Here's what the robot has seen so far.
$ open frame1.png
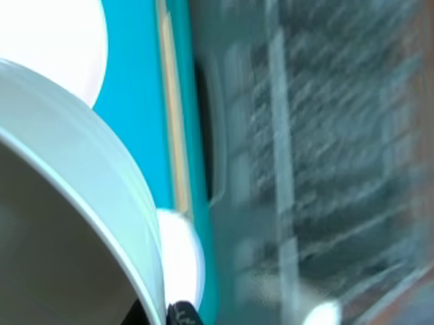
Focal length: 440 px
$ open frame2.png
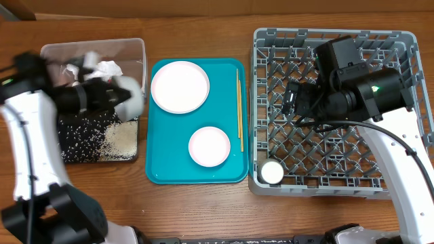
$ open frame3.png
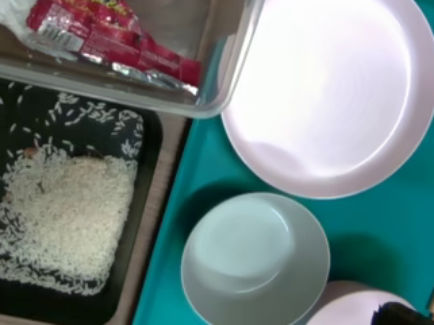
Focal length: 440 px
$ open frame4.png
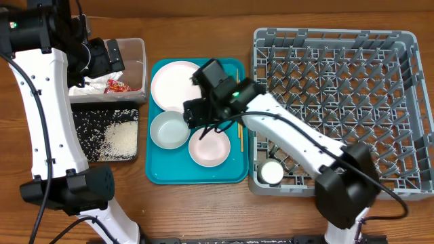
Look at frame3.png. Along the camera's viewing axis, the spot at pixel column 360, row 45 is 38.2 cm out.
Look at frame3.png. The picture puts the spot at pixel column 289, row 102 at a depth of 37.8 cm.
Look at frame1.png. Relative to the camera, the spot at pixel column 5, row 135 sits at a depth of 6.2 cm.
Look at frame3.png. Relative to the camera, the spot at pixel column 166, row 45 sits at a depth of 35.0 cm.
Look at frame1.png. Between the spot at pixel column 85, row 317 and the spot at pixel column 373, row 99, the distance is 69.9 cm.
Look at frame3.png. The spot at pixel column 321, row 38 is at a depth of 37.4 cm.
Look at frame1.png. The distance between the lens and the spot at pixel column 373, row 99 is 75.0 cm.
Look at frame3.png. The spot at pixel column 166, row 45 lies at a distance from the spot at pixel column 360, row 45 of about 16.2 cm.
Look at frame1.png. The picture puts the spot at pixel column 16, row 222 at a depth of 12.7 cm.
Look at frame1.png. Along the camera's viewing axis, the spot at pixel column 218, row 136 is 44.6 cm out.
